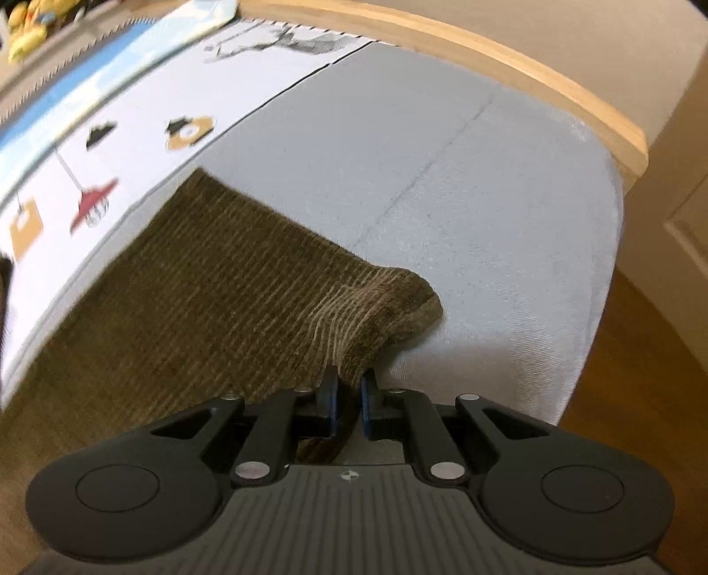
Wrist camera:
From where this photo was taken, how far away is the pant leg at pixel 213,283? 194 millimetres, roughly.
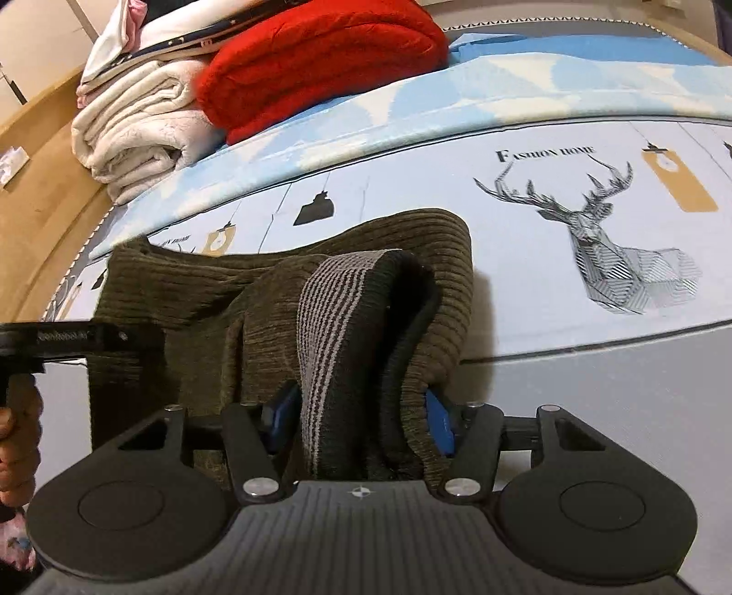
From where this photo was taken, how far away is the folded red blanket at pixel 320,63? 578 millimetres, roughly.
